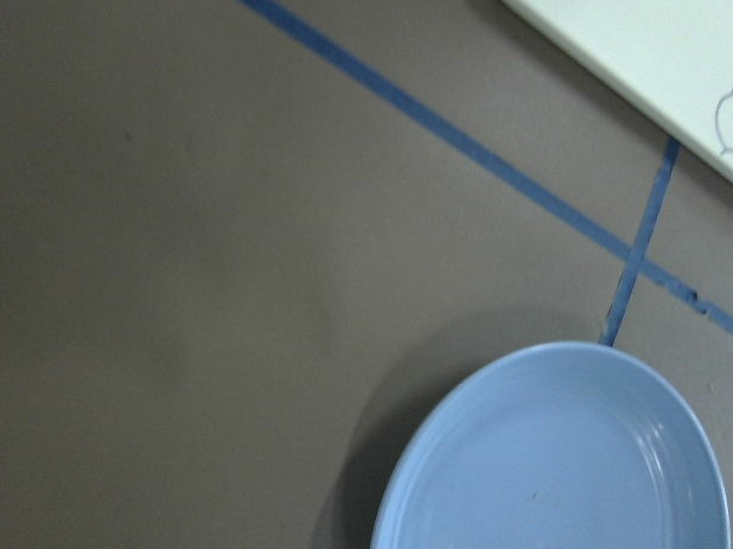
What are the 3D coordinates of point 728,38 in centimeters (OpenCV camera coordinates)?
(23.0, -15.0, 34.6)

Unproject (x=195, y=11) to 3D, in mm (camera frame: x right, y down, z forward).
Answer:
(-75, -115, 241)

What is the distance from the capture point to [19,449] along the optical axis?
0.677ft

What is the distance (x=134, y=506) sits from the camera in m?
0.22

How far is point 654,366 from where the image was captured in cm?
30.9

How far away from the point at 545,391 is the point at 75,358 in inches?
8.41

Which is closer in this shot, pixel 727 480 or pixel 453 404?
pixel 453 404

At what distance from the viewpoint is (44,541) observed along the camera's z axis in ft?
0.68

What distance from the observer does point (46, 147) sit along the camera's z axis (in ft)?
0.72

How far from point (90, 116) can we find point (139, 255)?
6.0 centimetres

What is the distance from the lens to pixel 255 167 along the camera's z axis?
245 millimetres

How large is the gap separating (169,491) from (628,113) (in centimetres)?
30.7

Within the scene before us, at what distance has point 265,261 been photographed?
243 mm

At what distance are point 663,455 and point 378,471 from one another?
162 mm

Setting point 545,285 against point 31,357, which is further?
point 545,285

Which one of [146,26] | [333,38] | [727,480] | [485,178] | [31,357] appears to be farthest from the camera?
[727,480]

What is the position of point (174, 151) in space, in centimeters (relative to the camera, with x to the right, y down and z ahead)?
(-8.1, -5.2, 23.4)

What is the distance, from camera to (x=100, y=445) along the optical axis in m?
0.22

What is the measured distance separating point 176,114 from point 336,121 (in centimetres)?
7.1

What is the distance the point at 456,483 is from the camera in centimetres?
25.8

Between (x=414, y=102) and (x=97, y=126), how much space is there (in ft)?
0.47

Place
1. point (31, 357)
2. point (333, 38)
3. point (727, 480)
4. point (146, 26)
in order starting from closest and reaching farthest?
1. point (31, 357)
2. point (146, 26)
3. point (333, 38)
4. point (727, 480)

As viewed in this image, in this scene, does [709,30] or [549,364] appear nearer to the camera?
[549,364]
